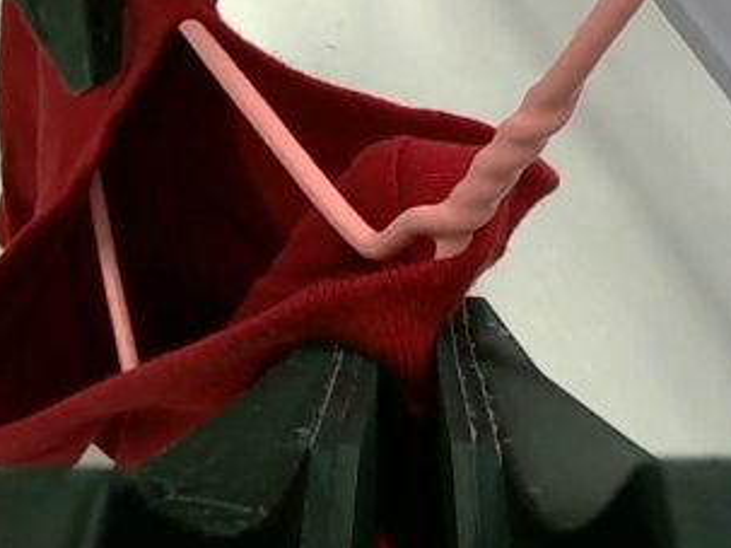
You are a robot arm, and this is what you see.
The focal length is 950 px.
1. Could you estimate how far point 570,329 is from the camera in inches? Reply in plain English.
That's 21.1in.
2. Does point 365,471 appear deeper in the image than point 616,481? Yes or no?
Yes
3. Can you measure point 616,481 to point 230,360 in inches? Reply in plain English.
Estimated: 2.9in.
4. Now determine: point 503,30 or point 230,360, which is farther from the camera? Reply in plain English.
Point 503,30 is more distant.
